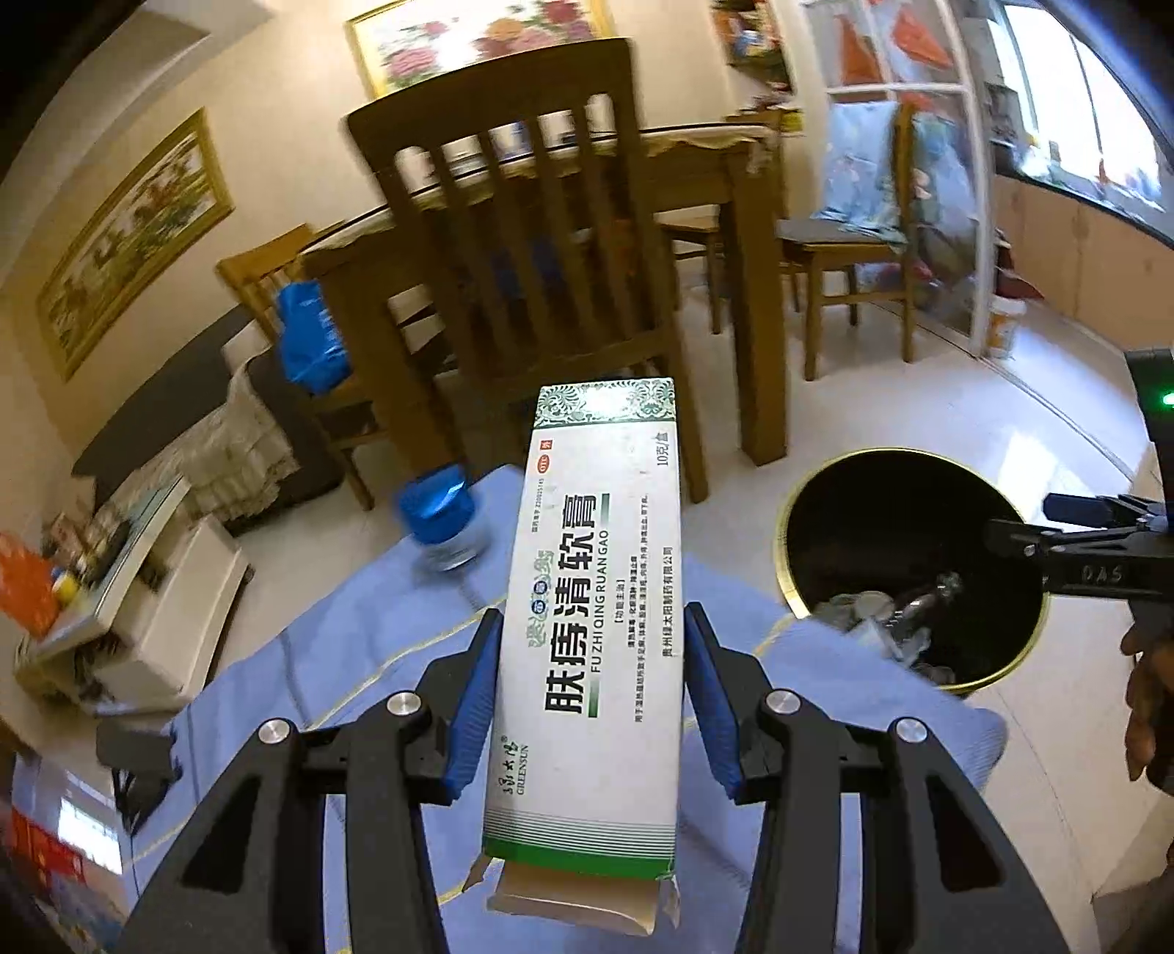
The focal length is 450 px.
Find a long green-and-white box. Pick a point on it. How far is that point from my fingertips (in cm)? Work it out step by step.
Where the fingertips would meet: at (589, 623), depth ≈ 13.1 cm
Long green-and-white box: at (585, 753), depth ≈ 9.1 cm
Ahead = object depth − fingertip depth = 9.1 − 13.1 = -4.0 cm
Right of the fingertips ≈ -0.1 cm
Down from the fingertips ≈ 2.1 cm
Total distance = √(ahead² + right² + down²) = √((-4.0)² + (-0.1)² + 2.1²) = 4.5 cm
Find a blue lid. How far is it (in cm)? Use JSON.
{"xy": [438, 505], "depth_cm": 31.7}
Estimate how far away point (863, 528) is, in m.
0.41
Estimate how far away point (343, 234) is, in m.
0.54
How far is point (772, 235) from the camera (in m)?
0.69
